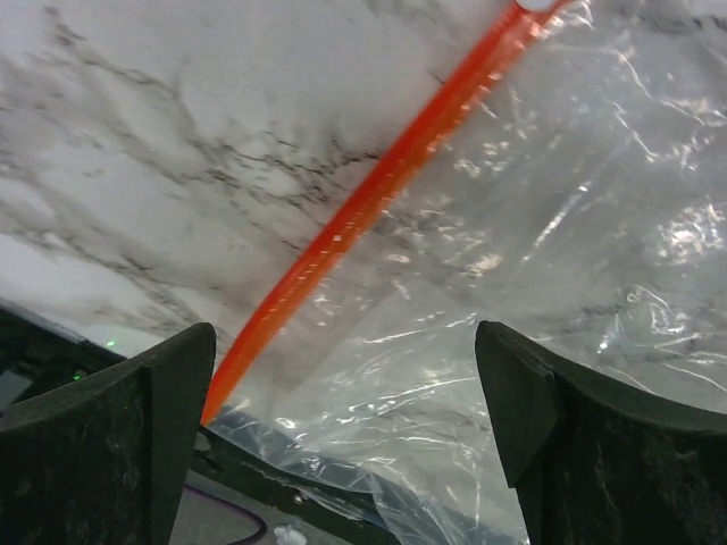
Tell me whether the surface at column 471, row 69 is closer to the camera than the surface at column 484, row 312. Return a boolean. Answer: true
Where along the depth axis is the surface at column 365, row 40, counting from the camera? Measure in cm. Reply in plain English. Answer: Maybe 14.4 cm.
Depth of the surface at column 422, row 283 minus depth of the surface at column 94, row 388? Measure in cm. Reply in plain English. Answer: It's 10.8 cm deeper.
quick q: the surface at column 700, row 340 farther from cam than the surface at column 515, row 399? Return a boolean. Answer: true
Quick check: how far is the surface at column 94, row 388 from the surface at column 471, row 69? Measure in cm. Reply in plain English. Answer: I get 13.3 cm.
